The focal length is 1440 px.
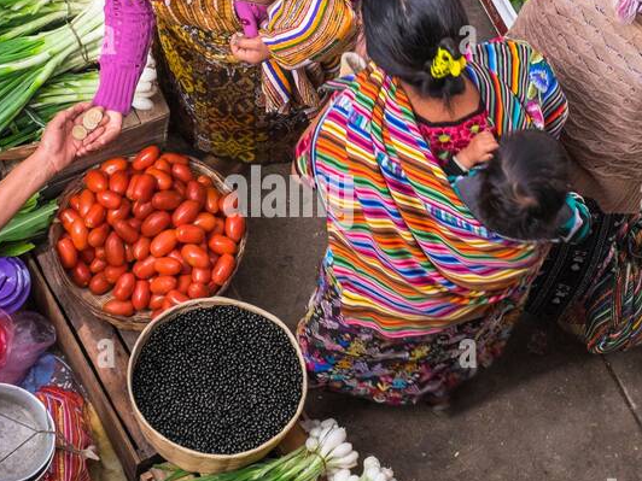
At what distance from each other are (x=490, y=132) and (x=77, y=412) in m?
1.54

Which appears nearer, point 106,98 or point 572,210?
point 572,210

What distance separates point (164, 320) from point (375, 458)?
2.49 feet

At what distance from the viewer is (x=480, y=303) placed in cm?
367

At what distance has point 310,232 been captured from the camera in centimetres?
496

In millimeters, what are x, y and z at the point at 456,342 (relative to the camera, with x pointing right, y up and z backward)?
(380, -288, -4042)

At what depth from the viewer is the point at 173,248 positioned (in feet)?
14.0

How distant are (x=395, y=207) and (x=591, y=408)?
161 cm

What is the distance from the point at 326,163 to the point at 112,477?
1.43m

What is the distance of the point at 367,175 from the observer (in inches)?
134

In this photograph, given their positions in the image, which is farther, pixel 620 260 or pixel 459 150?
pixel 620 260

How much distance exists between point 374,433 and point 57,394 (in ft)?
3.52

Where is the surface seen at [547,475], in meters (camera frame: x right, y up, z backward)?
(0.72, -0.75, -4.61)

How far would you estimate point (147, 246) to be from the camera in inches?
168

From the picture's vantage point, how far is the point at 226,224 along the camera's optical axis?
4312 millimetres

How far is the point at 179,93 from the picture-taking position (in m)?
4.67

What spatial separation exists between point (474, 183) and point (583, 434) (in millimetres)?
1730

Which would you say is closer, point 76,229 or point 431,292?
point 431,292

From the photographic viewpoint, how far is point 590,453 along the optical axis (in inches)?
183

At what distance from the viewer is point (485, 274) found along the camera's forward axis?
3441 mm

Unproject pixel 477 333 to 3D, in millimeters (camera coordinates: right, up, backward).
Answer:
(437, -260, -4036)
